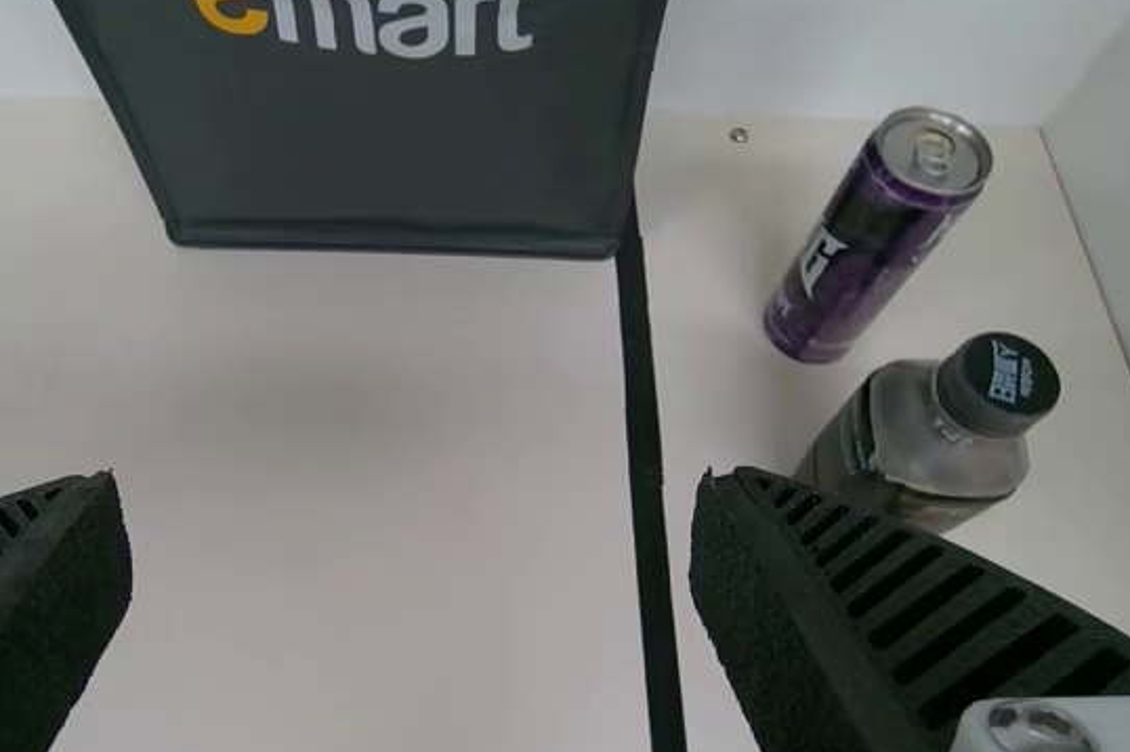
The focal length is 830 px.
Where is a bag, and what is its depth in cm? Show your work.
Location: (322, 93)
Endpoints: (106, 97), (645, 97)
Apparent size = 645 − 106 = 539 px
Physical size ≈ 27.9 cm
Depth = focal length × physical size ÷ apparent size = 830 × 27.9 ÷ 539 = 43.0 cm
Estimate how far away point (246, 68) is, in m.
0.389
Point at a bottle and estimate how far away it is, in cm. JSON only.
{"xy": [927, 446], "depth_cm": 34.1}
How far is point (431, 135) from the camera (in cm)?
42.4
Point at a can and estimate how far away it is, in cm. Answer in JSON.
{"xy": [918, 173], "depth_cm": 38.0}
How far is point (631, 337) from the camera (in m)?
0.514
